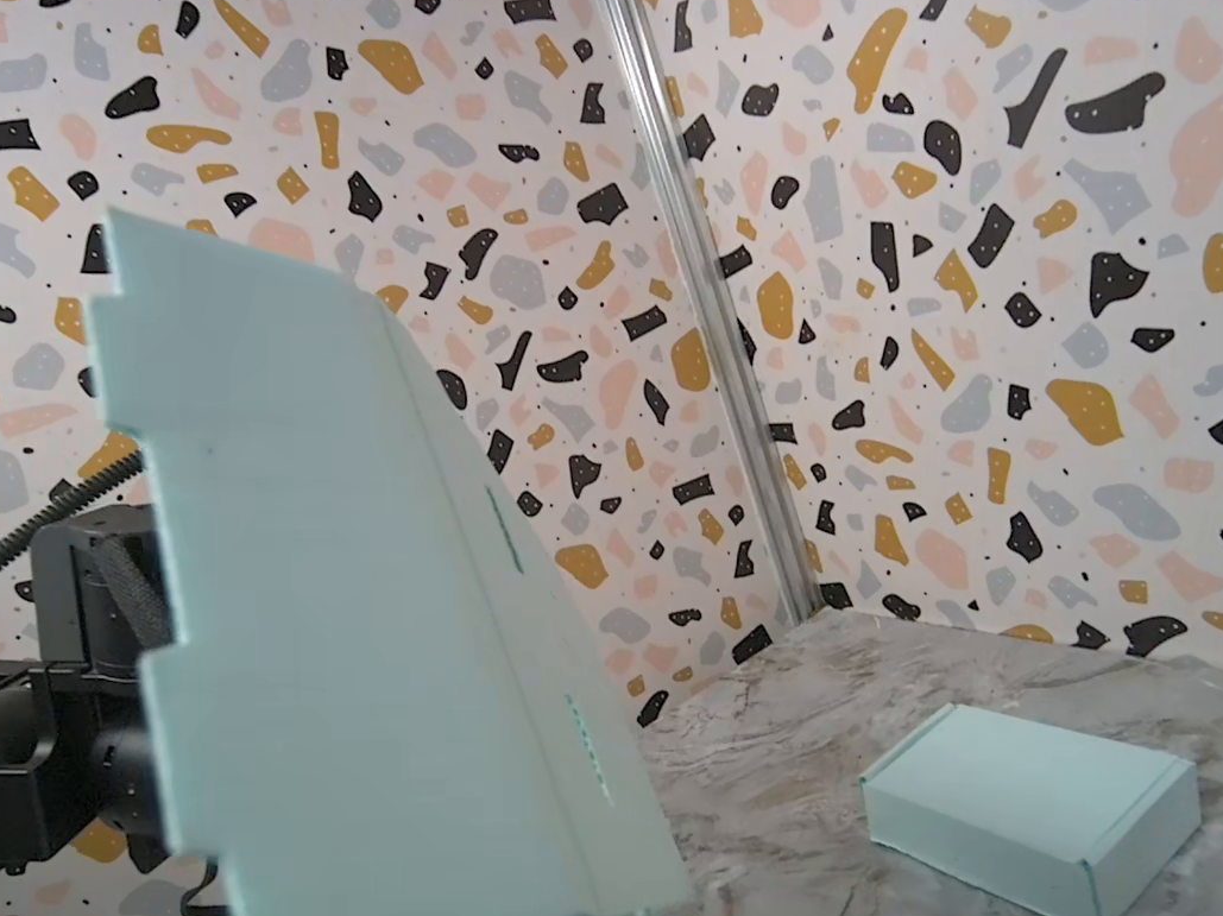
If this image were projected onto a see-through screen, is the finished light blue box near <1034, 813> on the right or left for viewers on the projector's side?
right

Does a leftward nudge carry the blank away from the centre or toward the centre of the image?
away from the centre

